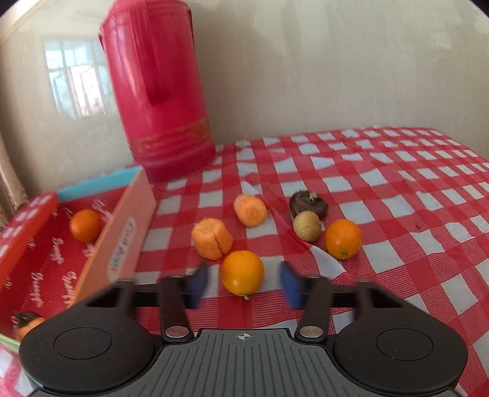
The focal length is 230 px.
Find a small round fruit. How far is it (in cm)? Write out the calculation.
Position in the image: (307, 226)
Opposite edges: (307, 211), (307, 242)
Size in pixels = 242 - 211 = 31 px
Real size ≈ 2.7 cm
Distance from the camera = focal length * real size / size in pixels = 230 * 2.7 / 31 = 20.0 cm
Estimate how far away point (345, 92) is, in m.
0.416
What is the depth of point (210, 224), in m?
0.200
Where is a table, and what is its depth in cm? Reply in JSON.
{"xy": [412, 189], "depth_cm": 23.2}
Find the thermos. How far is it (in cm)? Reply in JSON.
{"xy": [159, 92], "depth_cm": 26.1}
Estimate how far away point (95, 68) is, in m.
0.344
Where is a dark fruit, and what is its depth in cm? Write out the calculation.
Position in the image: (308, 204)
Opposite edges: (288, 203), (328, 207)
Size in pixels = sqrt((328 - 288)^2 + (207 - 203)^2) = 40 px
Real size ≈ 4.0 cm
Distance from the camera = focal length * real size / size in pixels = 230 * 4.0 / 40 = 23.0 cm
